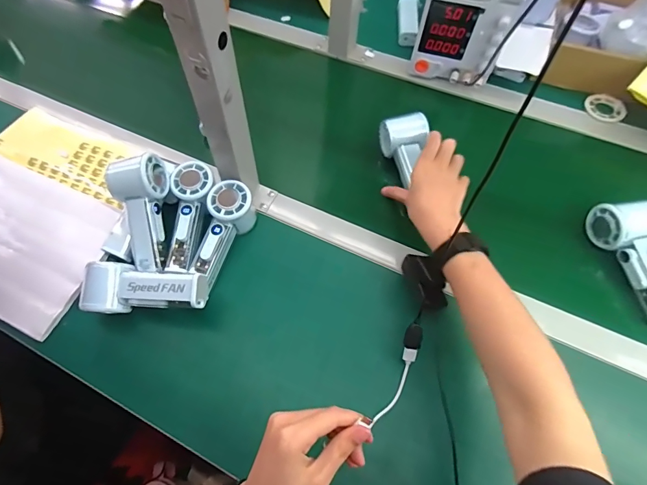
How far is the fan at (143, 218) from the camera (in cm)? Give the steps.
Endpoints: (124, 159), (162, 270)
Physical span ≈ 15.2 cm
Span in the image = √((162 − 124)² + (270 − 159)²) = 117 px
Focal length ≈ 390 px
Depth = focal length × physical span ÷ span in the image = 390 × 15.2 ÷ 117 = 50.7 cm
